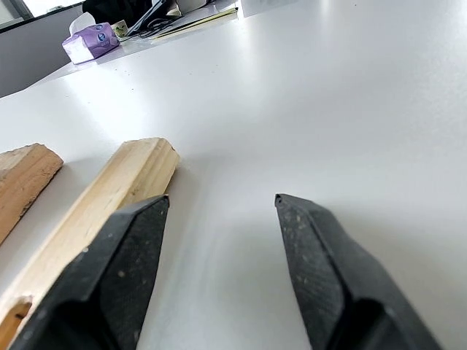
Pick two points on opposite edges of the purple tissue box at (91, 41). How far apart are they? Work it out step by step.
Actual size ≈ 14.2 cm
Edges: (68, 54), (113, 31)
Apparent size = √((113 − 68)² + (54 − 31)²) = 51 px
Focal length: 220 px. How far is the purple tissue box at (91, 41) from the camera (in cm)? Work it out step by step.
Depth = focal length × actual size ÷ apparent size = 220 × 14.2 ÷ 51 = 61.3 cm
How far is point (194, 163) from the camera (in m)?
0.141
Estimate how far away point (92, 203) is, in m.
0.113
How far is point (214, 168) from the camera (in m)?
0.133
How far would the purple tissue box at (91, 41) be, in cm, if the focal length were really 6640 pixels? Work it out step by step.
Depth = focal length × actual size ÷ apparent size = 6640 × 14.2 ÷ 51 = 1848.8 cm
